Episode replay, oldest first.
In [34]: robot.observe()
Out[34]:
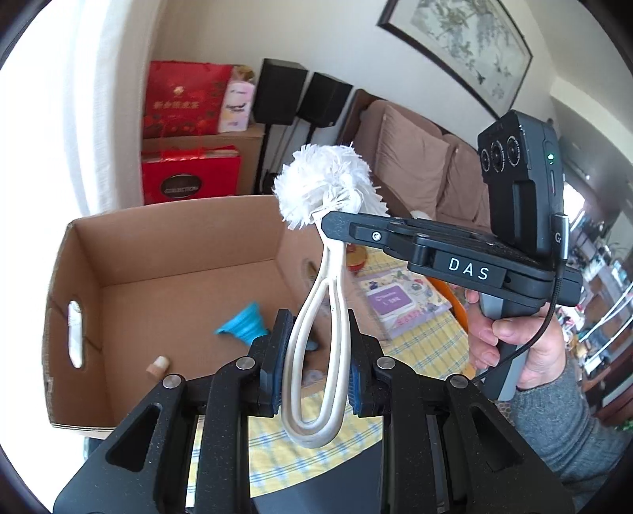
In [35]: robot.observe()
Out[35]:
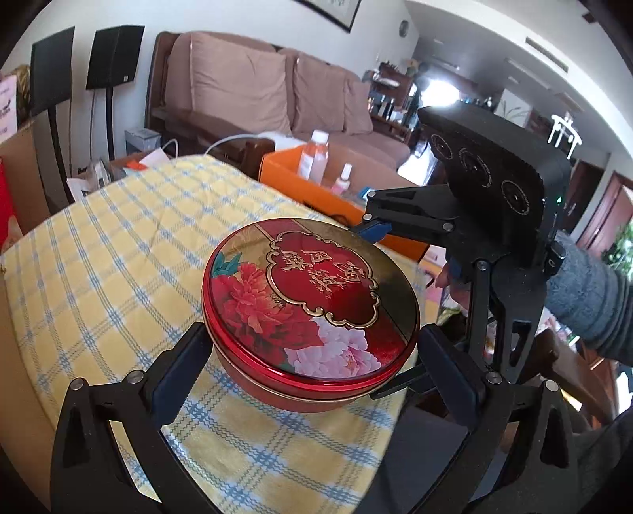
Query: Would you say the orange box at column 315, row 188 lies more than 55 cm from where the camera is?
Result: no
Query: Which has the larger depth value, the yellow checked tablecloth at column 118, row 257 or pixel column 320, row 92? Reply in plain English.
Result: I think pixel column 320, row 92.
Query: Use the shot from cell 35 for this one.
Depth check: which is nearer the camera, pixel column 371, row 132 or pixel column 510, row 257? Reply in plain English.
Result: Pixel column 510, row 257 is nearer the lens.
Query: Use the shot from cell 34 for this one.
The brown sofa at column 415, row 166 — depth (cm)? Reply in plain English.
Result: Looks like 111.3 cm.
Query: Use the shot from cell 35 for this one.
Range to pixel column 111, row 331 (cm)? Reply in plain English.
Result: 12.3 cm from the camera.
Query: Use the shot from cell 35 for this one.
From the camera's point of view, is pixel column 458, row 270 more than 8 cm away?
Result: yes
